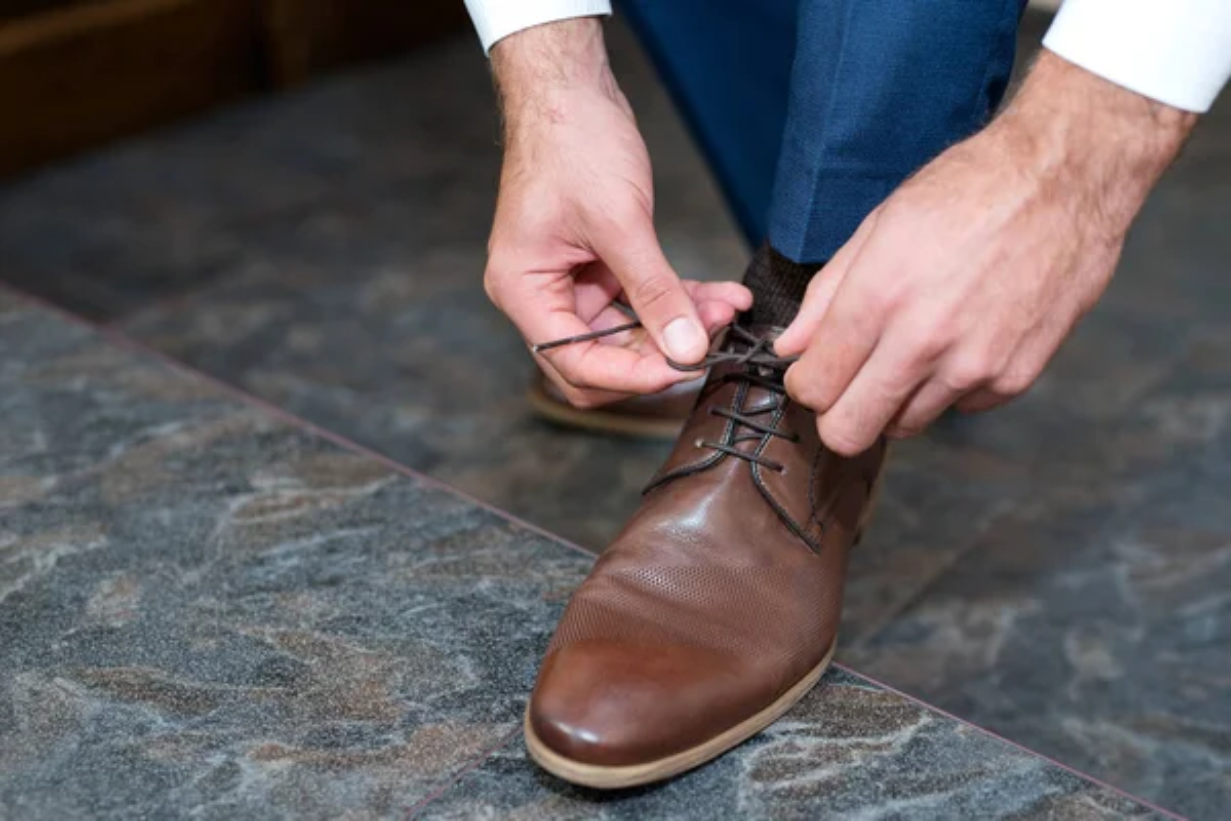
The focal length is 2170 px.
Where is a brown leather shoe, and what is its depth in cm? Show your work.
Location: (706, 588)
Endpoints: (596, 785), (809, 411)
Size in pixels = √((809 - 596)² + (785 - 411)²) = 430 px
True size ≈ 16.5 cm
Depth = focal length · true size / size in pixels = 2170 · 16.5 / 430 = 83.3 cm
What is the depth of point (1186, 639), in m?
1.065
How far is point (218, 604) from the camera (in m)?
0.896
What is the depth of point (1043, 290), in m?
0.774
